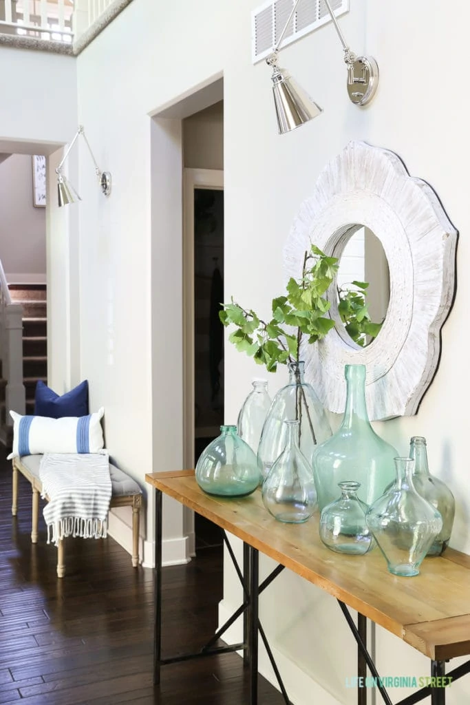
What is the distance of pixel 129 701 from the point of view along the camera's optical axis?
9.16 ft

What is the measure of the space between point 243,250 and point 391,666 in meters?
1.60

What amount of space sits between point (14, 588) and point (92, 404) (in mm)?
1520

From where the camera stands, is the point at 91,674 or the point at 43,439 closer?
the point at 91,674

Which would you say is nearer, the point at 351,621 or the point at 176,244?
the point at 351,621

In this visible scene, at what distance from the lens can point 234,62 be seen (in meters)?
3.14

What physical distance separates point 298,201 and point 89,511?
6.90 ft

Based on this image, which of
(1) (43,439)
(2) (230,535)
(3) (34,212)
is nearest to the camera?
(2) (230,535)

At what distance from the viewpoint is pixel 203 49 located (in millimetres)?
3416

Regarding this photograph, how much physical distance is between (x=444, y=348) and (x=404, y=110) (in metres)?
0.66

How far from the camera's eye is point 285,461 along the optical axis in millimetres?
2215

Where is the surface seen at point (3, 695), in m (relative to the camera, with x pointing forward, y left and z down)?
(2.84, 0.82, 1.21)

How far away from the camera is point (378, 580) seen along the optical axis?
176 cm

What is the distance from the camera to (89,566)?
166 inches

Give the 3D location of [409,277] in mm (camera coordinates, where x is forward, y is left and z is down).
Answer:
(2127, -463, -199)

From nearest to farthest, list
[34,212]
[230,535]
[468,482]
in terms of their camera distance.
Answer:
1. [468,482]
2. [230,535]
3. [34,212]

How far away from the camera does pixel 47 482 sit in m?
4.20

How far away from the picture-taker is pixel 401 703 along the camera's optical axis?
1.72 meters

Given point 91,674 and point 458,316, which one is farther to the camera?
point 91,674

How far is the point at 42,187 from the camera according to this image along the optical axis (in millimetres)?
9797

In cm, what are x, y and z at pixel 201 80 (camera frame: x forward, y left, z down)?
(345, 14, -117)

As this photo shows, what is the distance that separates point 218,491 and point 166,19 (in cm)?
243

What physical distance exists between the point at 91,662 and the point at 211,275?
3.05m
